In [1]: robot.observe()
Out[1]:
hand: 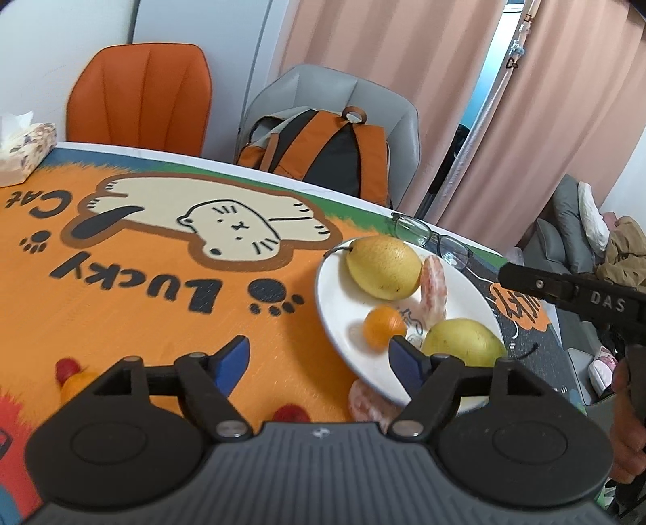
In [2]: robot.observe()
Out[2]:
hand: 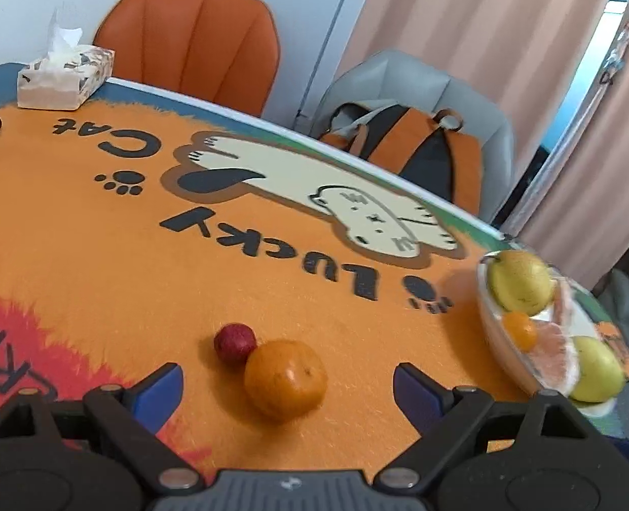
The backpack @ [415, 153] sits 28.6 inches from the camera.
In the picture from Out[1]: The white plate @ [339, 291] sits 11.2 inches from the camera.
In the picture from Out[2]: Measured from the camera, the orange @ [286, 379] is 6.7 inches away.
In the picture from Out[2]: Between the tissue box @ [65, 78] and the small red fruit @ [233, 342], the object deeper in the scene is the tissue box.
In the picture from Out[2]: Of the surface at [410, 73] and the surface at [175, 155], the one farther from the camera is the surface at [410, 73].
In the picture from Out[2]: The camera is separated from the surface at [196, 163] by 13.9 inches.
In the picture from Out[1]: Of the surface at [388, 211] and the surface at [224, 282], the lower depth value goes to the surface at [224, 282].
